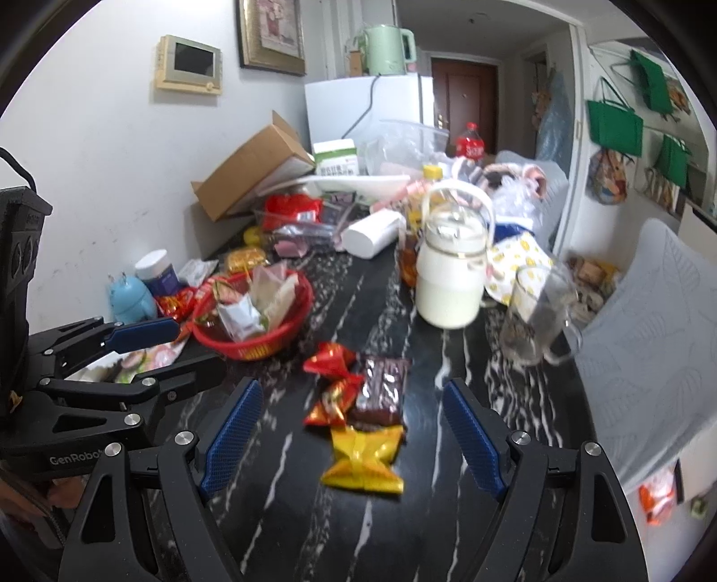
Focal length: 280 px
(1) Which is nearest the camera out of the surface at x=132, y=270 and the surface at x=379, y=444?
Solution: the surface at x=379, y=444
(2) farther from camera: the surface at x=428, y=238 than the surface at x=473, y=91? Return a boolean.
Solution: false
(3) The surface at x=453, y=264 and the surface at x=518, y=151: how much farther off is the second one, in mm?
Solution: 2083 mm
